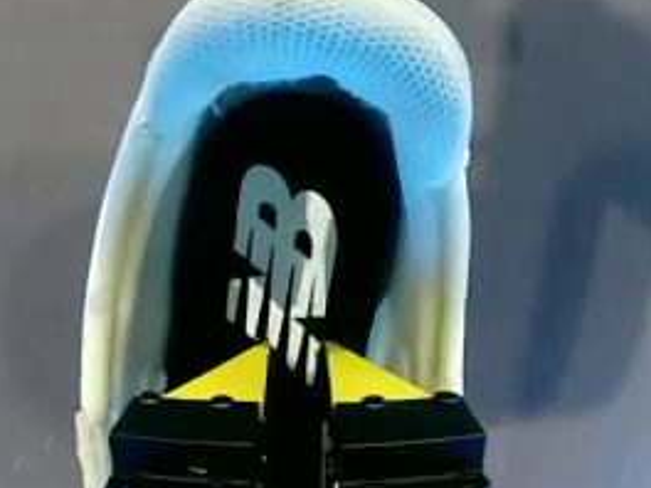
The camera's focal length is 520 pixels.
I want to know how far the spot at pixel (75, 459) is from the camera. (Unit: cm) It's 17.7 cm away.
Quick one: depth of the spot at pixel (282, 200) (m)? It's roughly 0.113 m from the lens.
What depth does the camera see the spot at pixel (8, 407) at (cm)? It's roughly 17.0 cm from the lens.
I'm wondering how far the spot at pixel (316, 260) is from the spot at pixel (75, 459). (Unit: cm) That's roughly 14.0 cm.
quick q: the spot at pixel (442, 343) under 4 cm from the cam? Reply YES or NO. NO
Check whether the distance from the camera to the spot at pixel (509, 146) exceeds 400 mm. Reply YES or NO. NO
